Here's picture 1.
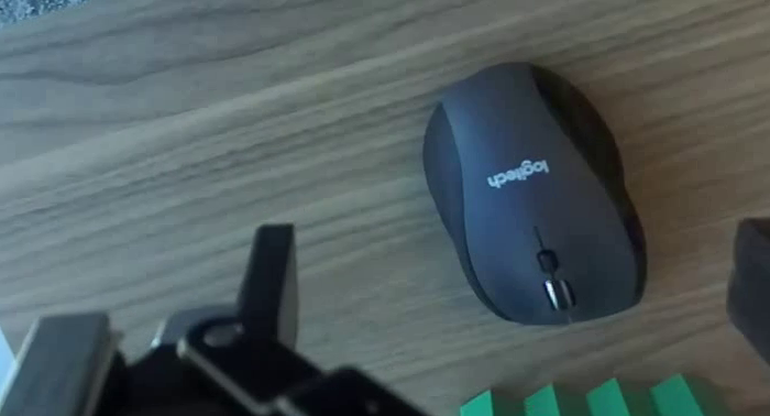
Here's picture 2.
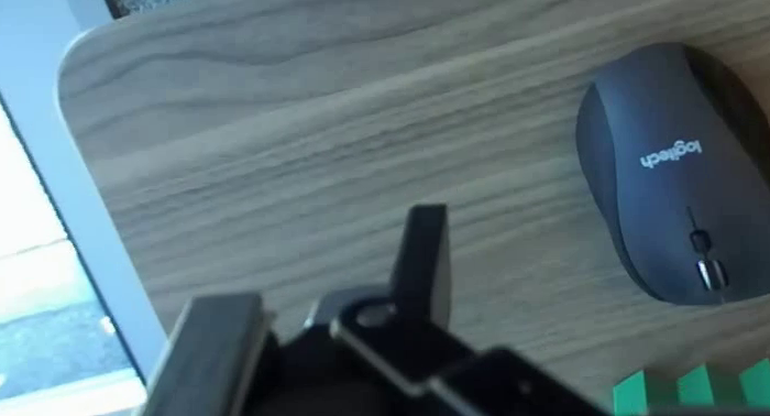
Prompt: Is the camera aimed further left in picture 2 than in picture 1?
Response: yes

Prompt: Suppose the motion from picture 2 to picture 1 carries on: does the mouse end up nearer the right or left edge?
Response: left

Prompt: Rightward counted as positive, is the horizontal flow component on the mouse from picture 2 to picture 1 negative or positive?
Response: negative

